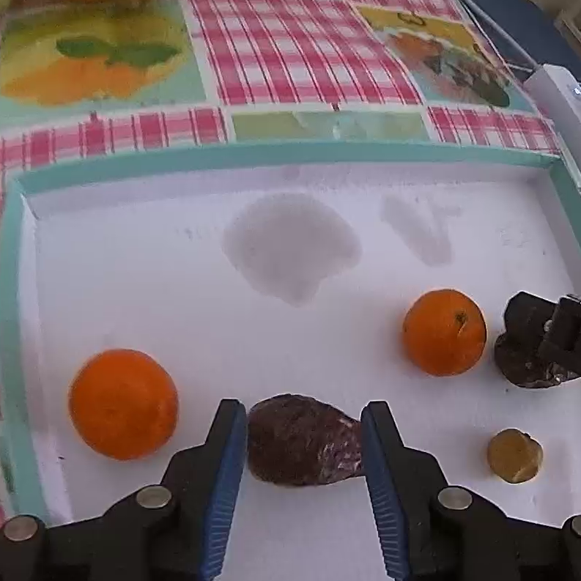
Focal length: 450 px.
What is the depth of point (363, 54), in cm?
23.4
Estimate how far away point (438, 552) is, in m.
0.07
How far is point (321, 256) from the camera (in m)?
0.18
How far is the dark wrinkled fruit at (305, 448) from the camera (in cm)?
13.7
